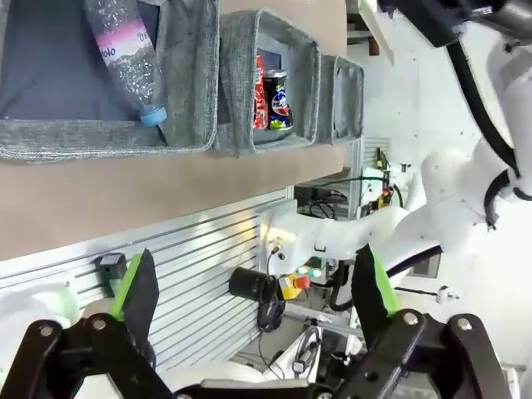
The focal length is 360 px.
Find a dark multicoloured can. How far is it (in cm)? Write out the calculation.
Position in the image: (280, 114)
Endpoints: (275, 70), (281, 130)
Apparent size = √((281 - 275)² + (130 - 70)²) = 60 px
Real size ≈ 11.7 cm
Distance from the camera = focal length · real size / apparent size = 360 · 11.7 / 60 = 70.2 cm
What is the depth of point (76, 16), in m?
0.35
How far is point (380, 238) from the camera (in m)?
0.88
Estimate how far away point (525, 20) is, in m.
0.19
